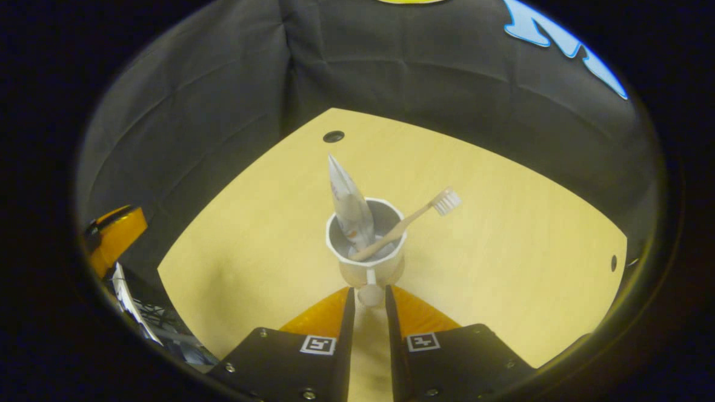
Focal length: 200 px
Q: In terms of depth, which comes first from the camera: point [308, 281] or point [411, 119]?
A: point [308, 281]
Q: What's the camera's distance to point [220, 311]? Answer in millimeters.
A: 232 mm
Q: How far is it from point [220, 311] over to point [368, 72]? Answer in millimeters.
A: 795 mm
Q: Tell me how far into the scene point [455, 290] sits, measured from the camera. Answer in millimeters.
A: 234 mm
